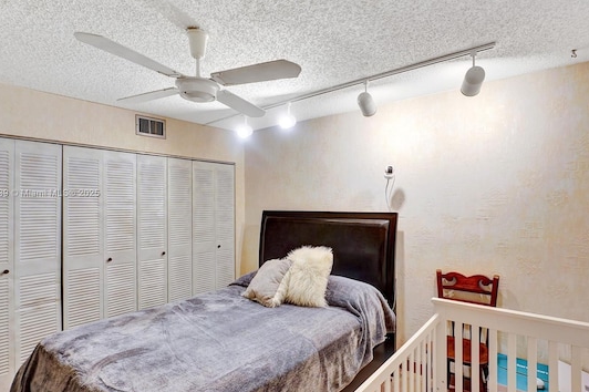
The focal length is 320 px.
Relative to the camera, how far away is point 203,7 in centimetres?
153

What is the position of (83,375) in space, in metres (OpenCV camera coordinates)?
(-1.03, 0.88, 1.62)

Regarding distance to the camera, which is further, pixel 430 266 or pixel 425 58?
pixel 430 266

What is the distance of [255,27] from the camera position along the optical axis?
5.57 ft

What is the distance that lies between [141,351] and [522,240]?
2.64 m

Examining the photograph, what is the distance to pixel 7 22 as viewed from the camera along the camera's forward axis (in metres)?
1.71

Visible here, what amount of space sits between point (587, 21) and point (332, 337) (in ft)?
7.57

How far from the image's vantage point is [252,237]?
425cm

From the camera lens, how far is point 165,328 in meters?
2.15

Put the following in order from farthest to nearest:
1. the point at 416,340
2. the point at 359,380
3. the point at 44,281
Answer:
the point at 44,281 → the point at 359,380 → the point at 416,340

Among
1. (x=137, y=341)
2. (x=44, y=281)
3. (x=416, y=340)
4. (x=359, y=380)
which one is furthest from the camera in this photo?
(x=44, y=281)

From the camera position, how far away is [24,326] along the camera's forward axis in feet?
8.80

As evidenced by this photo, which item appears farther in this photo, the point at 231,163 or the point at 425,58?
the point at 231,163

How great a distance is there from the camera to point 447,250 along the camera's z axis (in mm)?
2615

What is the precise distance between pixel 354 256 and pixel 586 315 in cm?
169

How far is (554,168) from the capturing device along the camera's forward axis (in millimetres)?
2139

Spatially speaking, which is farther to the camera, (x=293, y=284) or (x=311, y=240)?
(x=311, y=240)

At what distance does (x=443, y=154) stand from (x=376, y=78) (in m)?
0.90

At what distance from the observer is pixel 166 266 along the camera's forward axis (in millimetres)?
3549

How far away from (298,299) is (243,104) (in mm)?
1548

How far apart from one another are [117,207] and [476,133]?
3329mm

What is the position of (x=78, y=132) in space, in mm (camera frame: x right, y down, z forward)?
(-1934, -572, 2960)

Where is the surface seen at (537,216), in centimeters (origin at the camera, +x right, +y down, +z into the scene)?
(177, 15, 220)
